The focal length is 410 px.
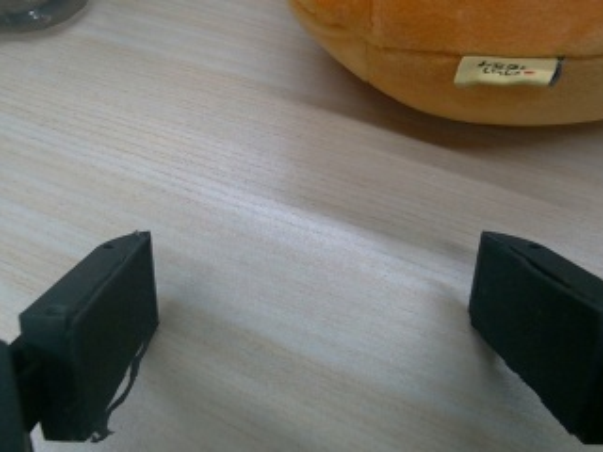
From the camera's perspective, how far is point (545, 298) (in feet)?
0.237

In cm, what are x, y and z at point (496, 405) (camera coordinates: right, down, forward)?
(4.5, 4.2, 9.8)

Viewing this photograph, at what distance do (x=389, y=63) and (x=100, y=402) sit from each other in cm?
9.7

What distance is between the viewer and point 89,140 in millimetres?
131

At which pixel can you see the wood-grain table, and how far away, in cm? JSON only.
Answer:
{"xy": [255, 161], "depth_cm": 12.9}

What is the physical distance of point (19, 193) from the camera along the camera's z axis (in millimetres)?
120

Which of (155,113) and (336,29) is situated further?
(155,113)

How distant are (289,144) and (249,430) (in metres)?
0.084

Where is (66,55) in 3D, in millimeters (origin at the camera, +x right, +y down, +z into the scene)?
(-90, -65, 150)

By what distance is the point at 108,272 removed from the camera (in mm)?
69

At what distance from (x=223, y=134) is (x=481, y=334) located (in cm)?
9.5

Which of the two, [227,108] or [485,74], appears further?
[227,108]

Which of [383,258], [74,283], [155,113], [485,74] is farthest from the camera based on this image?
[155,113]

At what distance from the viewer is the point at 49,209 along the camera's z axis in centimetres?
11.8

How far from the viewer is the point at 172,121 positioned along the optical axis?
136 mm

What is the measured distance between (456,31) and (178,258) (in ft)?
0.289

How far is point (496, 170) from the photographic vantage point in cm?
13.0

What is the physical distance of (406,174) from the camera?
5.05 inches
